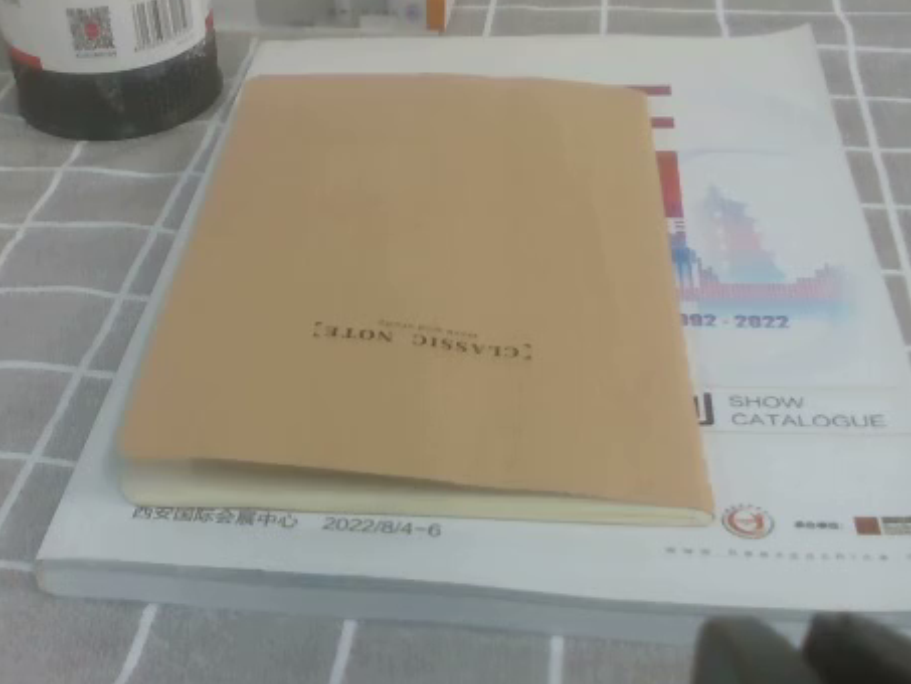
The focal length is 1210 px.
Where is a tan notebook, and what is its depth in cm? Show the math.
Location: (421, 308)
Endpoints: (169, 285), (675, 304)
Size in pixels = sqrt((675 - 169)^2 + (304 - 285)^2) = 506 px
True size ≈ 14.2 cm
Depth = focal length * true size / size in pixels = 1210 * 14.2 / 506 = 34.0 cm
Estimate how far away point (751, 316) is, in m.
0.345
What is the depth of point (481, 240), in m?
0.359
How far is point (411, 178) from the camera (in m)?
0.385
